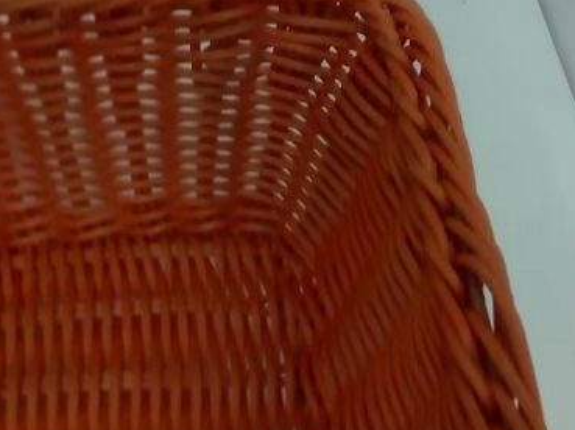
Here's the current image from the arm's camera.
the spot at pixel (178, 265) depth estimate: 35.4 cm.
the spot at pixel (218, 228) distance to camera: 36.1 cm.
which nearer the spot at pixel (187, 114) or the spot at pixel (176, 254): The spot at pixel (187, 114).
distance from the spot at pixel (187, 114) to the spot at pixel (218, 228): 6.5 cm.
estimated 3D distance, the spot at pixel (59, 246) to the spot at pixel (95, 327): 3.7 cm.
